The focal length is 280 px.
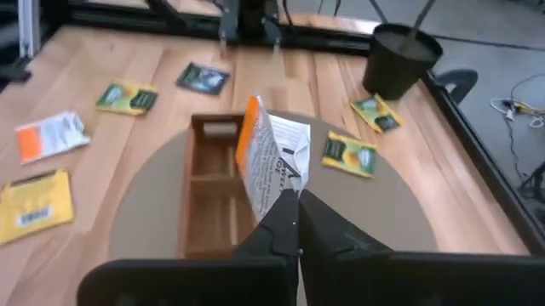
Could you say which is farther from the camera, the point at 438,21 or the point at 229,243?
the point at 438,21

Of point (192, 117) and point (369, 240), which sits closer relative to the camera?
point (369, 240)

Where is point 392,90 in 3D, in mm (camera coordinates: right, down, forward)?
(216, -114, 490)

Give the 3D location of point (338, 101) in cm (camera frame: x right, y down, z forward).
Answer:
(12.1, -9.5, 49.3)

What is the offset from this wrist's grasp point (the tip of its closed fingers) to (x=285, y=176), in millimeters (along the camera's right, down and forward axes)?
(-4, -10, 4)

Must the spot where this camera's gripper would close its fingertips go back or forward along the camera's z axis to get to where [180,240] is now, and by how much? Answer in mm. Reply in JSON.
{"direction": "forward", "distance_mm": 144}

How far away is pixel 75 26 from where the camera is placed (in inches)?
20.82

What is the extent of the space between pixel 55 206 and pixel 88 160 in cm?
6.8

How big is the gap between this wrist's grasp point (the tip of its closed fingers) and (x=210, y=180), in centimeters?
20.4

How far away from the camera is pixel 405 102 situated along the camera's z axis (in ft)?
1.70

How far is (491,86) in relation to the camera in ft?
7.33

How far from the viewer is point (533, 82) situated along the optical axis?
7.746 ft

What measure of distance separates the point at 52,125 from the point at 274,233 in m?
0.43

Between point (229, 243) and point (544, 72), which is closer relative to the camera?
point (229, 243)

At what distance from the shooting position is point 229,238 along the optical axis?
0.30m

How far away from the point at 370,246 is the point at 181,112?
402 millimetres

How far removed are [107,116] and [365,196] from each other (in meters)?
0.38

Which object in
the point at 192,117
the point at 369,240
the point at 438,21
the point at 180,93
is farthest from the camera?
the point at 438,21

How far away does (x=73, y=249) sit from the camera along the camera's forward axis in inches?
11.06

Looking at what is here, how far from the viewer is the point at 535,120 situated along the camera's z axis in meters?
2.00

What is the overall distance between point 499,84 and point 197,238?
287.2cm

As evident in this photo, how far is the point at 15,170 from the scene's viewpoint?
1.073 feet

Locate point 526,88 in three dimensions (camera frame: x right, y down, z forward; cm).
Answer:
(212.3, -54.7, 227.5)

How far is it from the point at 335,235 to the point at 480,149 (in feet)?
1.60

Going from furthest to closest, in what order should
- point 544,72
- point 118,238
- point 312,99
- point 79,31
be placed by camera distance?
point 544,72
point 79,31
point 312,99
point 118,238

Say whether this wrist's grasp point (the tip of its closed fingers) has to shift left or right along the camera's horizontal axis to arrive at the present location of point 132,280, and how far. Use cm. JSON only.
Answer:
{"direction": "left", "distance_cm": 2.8}

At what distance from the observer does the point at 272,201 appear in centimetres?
11.9
